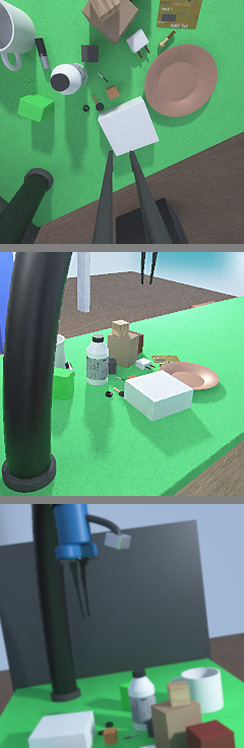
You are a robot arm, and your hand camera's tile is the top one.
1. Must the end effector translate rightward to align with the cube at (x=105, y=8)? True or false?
false
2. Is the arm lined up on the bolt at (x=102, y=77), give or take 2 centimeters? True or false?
false
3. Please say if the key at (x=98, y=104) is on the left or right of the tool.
left
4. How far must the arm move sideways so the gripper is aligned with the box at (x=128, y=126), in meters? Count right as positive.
0.032
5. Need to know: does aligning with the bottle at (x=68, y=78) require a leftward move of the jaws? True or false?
true
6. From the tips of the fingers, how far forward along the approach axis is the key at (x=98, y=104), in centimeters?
26.5
